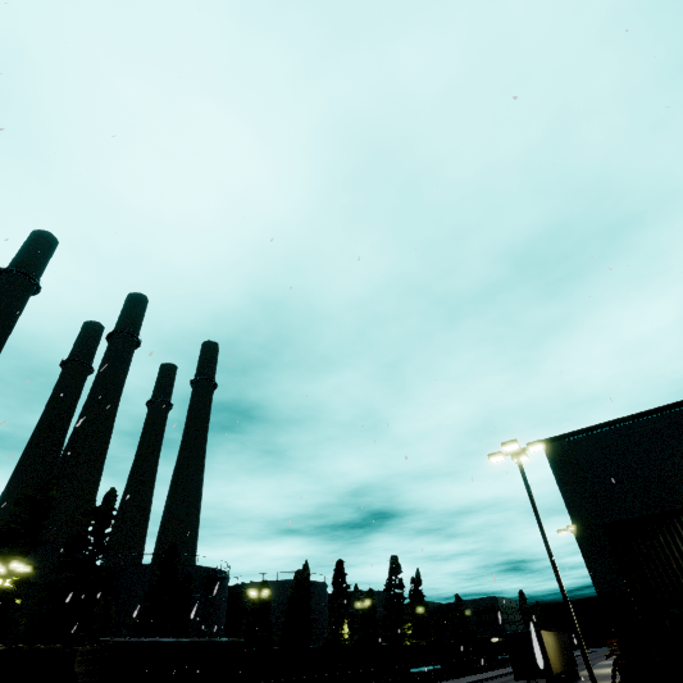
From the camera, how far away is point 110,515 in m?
37.0

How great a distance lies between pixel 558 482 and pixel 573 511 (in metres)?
0.89

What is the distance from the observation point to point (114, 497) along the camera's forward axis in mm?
37318

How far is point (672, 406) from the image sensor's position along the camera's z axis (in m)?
11.7

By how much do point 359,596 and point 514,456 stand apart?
6899cm

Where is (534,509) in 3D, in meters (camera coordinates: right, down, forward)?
(8.14, 7.10, 16.90)

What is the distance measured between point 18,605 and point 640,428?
44.2m

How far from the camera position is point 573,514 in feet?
38.1

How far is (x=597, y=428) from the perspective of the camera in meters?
12.4

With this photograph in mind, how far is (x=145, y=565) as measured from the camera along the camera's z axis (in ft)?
153

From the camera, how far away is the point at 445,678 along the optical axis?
5714cm

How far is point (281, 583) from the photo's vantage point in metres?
61.8

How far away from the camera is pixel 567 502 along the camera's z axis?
11.9 metres

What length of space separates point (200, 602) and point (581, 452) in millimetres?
50316

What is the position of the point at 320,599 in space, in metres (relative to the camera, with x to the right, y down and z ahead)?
(-3.18, 40.90, 64.65)

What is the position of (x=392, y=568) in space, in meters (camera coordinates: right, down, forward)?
(9.89, 43.72, 78.00)
